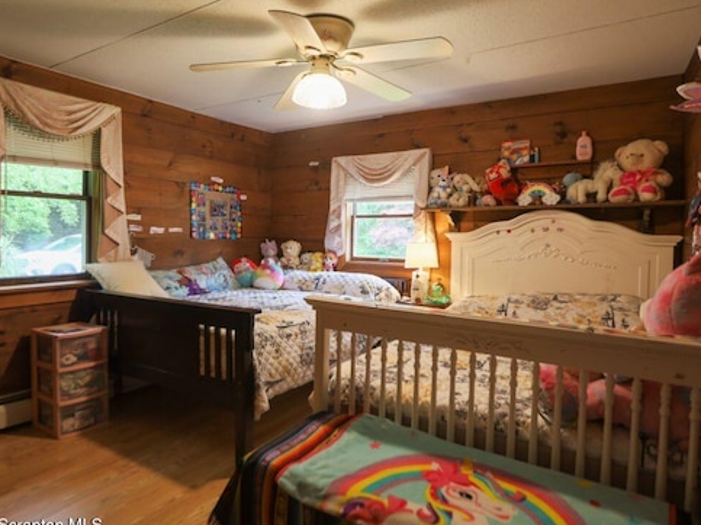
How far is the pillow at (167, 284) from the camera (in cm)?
357.4
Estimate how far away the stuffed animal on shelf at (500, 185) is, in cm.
344.5
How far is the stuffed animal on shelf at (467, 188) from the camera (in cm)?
363.9
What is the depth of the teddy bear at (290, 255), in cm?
455.1
